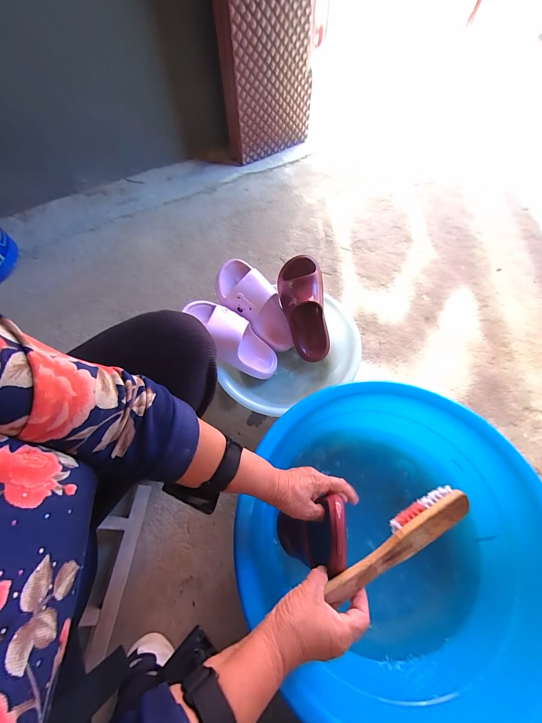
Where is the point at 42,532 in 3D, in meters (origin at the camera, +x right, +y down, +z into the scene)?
(-0.156, 0.117, 0.194)

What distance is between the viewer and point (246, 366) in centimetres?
63.8

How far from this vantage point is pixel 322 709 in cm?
32.8

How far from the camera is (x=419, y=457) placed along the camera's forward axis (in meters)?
0.548

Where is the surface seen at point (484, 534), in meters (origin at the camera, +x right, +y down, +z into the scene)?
(0.362, 0.293, 0.480)

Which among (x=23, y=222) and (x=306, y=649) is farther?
(x=23, y=222)

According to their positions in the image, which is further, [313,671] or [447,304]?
[447,304]

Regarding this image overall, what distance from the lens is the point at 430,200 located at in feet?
3.281

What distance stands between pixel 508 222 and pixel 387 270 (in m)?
0.468

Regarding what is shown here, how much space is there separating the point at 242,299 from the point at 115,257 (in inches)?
19.56

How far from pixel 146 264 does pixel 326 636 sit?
0.903 meters

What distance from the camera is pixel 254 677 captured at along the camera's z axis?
24.1 cm

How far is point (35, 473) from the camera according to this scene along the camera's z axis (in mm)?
196

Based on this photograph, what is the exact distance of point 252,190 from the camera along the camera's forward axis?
998 millimetres

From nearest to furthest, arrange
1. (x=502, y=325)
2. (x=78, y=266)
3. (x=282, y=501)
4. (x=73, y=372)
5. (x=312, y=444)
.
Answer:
1. (x=73, y=372)
2. (x=282, y=501)
3. (x=312, y=444)
4. (x=502, y=325)
5. (x=78, y=266)

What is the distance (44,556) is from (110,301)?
755mm

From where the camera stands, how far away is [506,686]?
34.9 cm

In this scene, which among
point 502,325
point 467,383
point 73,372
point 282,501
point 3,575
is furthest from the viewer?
point 502,325

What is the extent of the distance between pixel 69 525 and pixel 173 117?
1.280m

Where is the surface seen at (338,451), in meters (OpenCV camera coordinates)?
(0.137, 0.181, 0.570)

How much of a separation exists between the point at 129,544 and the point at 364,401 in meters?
0.517

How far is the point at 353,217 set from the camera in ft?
3.207

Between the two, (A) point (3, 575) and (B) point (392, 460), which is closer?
(A) point (3, 575)
